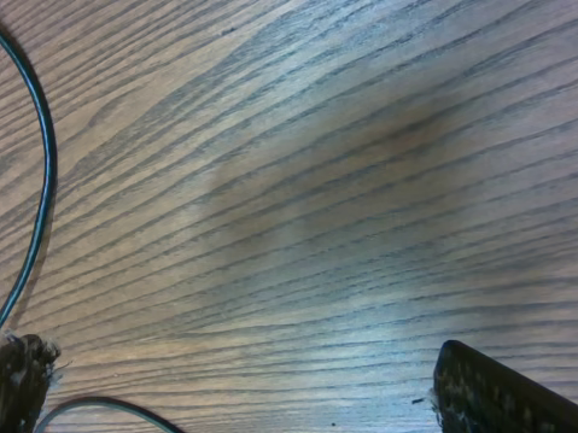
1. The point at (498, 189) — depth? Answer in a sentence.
I'd say 6.0 inches.
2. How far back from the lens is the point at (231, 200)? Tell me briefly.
Looks like 6.8 inches.
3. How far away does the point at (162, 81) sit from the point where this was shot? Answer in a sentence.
The point at (162, 81) sits about 6.4 inches away.
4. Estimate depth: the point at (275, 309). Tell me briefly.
Close to 7.3 inches.
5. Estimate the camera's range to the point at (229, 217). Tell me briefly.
About 6.9 inches.
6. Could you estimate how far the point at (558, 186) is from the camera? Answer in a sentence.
The camera is 5.9 inches from the point at (558, 186).
